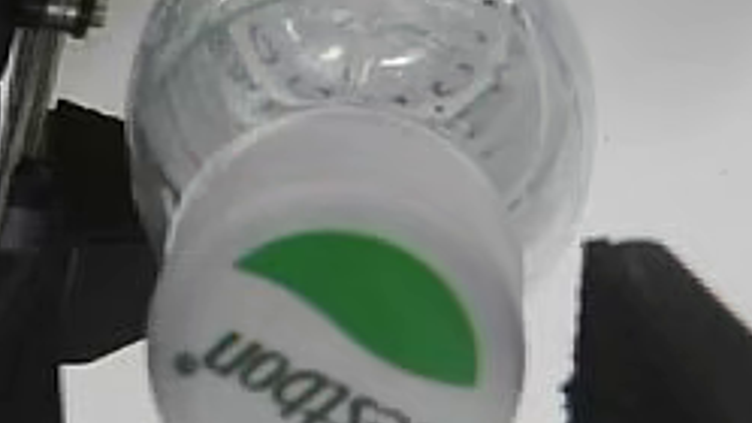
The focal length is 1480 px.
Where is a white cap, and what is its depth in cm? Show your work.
Location: (339, 297)
Edges: (152, 320), (520, 320)
Size in pixels = 520 − 152 = 368 px
Physical size ≈ 3.0 cm
Distance from the camera = focal length × physical size / size in pixels = 1480 × 3.0 / 368 = 12.1 cm
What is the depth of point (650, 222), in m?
0.291
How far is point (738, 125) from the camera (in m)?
0.284
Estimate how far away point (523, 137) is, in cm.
17.7
